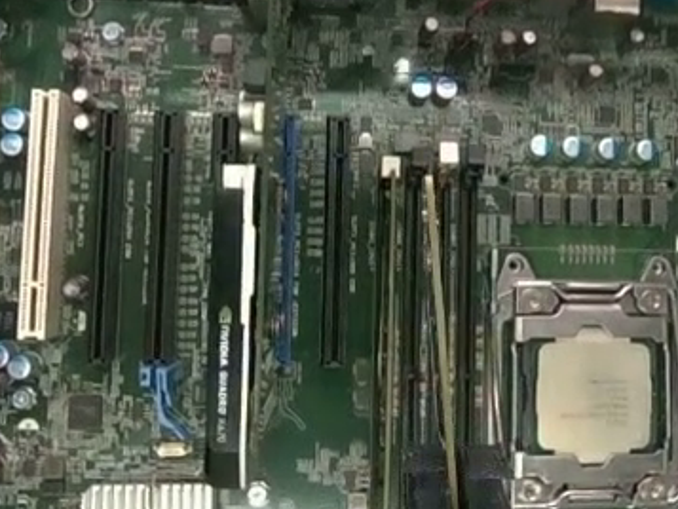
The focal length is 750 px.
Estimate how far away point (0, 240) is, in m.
0.264
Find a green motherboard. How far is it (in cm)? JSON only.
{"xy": [580, 122], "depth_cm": 29.1}
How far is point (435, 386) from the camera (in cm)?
27.4
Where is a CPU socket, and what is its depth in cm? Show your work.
Pixel: (595, 380)
Endpoints: (589, 283), (601, 507)
Span in pixels = sqrt((601 - 589)^2 + (507 - 283)^2) = 224 px
Actual span: about 8.2 cm
Depth = focal length * actual span / span in pixels = 750 * 8.2 / 224 = 27.5 cm
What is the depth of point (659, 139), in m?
0.293
